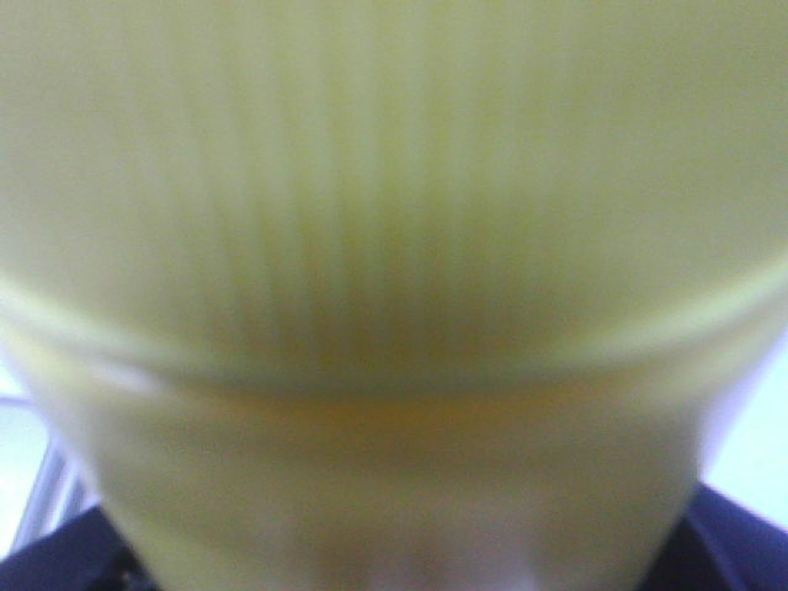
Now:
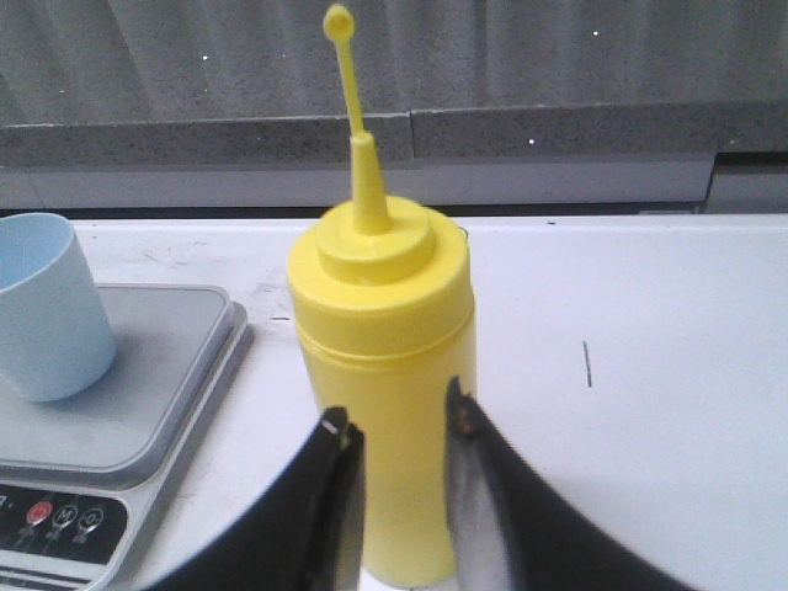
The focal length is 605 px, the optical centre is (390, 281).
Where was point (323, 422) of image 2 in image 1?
on the gripper
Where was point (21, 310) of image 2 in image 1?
out of view
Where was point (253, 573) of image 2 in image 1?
on the gripper
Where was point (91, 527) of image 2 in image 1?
out of view
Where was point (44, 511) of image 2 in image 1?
out of view
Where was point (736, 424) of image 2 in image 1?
out of view
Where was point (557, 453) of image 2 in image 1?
out of view
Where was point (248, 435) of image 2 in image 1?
out of view
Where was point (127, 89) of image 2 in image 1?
out of view
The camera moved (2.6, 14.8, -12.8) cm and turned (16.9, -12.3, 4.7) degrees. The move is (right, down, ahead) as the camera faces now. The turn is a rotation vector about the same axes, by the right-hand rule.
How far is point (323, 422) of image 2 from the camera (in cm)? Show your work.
Match in image 1: it moves with the camera, so can't triangulate
Estimated depth ~ 10.3 cm
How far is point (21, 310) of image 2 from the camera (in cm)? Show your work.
Match in image 1: out of view, so can't triangulate
Estimated depth ~ 28.7 cm
